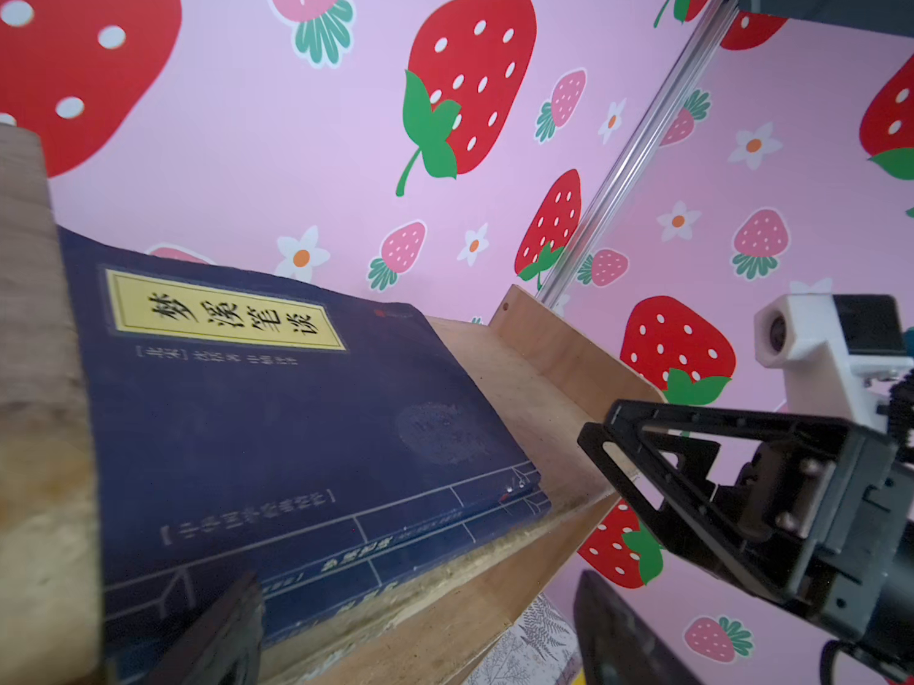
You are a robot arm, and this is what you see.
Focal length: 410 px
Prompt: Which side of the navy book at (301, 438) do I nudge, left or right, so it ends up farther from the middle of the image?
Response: Right.

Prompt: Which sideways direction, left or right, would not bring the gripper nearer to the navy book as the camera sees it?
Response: Right.

